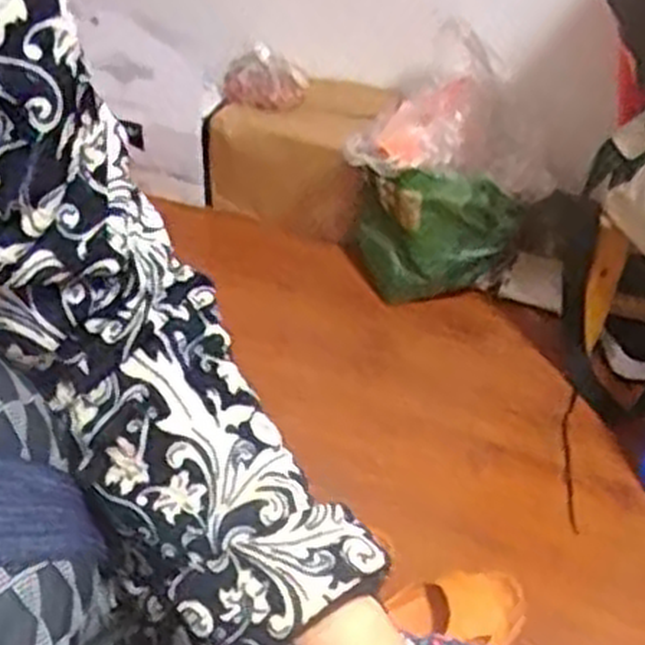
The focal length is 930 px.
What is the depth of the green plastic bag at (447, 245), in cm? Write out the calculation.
Opposite edges: (351, 235), (518, 235)
Real span ~ 26.4 cm
Span in the image = 518 - 351 = 167 px
Distance from the camera = focal length * real span / span in the image = 930 * 26.4 / 167 = 147.0 cm
